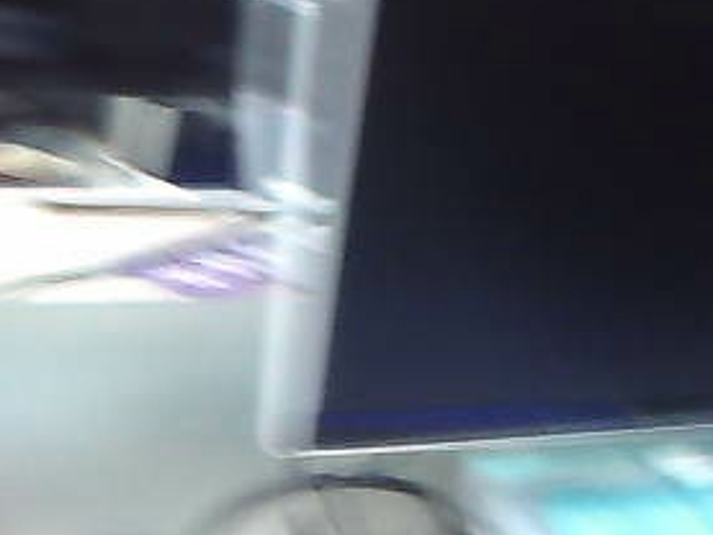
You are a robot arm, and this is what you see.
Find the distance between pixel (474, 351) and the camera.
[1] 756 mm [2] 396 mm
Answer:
[2]
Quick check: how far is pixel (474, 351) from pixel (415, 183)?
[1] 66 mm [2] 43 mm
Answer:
[1]
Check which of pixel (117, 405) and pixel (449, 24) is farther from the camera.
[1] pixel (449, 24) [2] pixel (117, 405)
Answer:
[2]
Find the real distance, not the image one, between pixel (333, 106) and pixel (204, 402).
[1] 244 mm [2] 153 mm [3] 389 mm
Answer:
[1]
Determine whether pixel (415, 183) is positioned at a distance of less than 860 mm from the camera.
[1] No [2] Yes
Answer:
[2]
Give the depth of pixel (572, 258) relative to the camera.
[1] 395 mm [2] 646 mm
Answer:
[1]
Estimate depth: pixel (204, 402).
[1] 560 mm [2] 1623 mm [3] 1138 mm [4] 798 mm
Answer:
[1]
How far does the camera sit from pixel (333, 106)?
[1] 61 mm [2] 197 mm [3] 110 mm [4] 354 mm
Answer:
[4]
